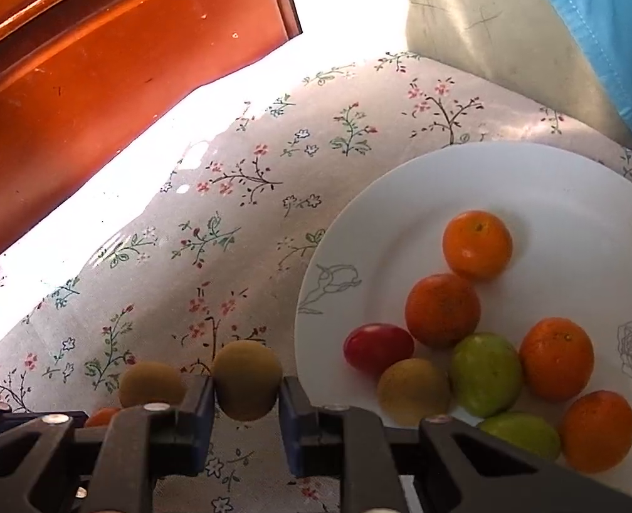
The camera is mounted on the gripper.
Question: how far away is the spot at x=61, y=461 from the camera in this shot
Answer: 70 mm.

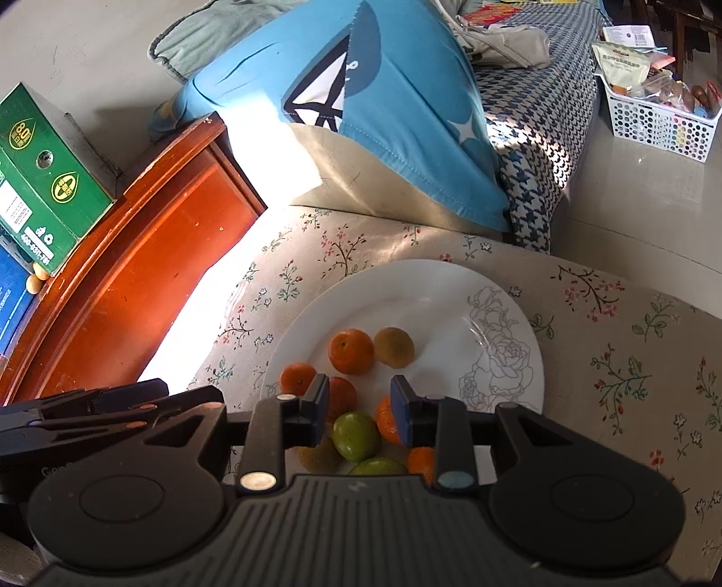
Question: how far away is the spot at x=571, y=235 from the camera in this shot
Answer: 613 mm.

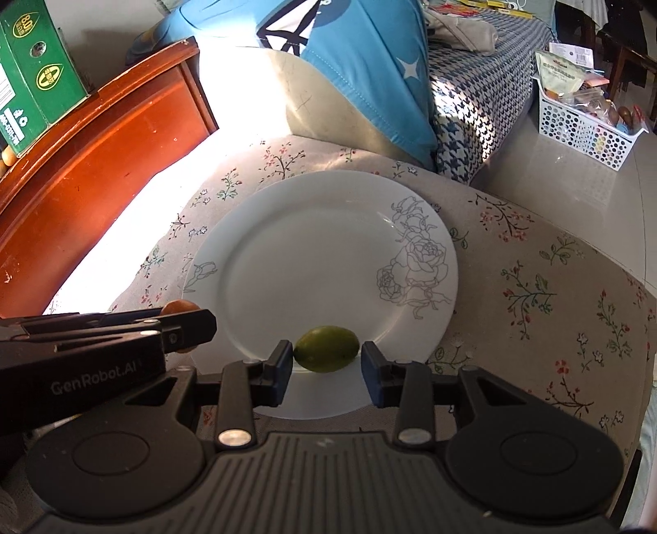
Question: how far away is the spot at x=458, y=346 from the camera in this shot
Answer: 171 mm.

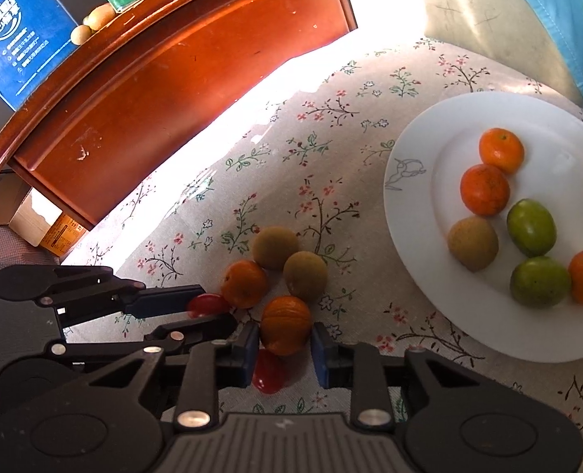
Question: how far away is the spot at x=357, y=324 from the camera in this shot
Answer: 164 mm.

